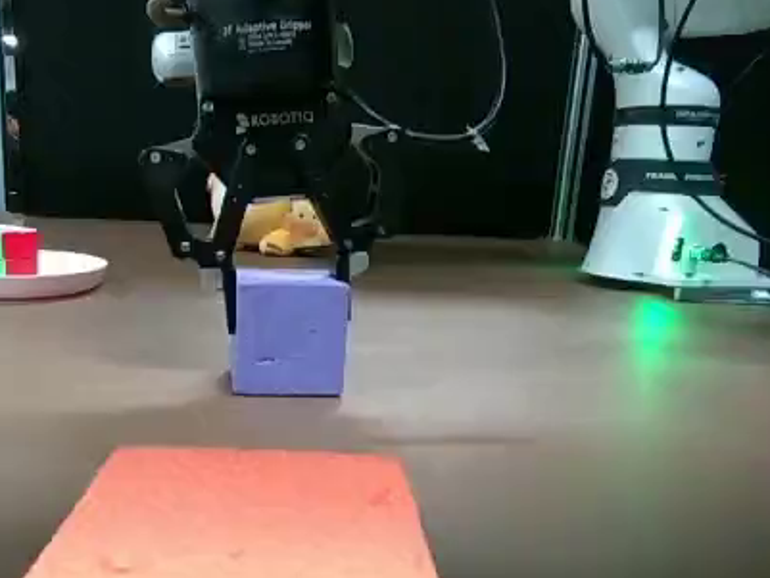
(1) What's the grasp width for the purple block? (Unit: mm) Roughly is fine. Return JSON.
Solution: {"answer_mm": 65}
(2) How far is the purple block from me, looking through this camera? (Unit: mm) Roughly is fine. Return JSON.
Solution: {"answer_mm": 394}
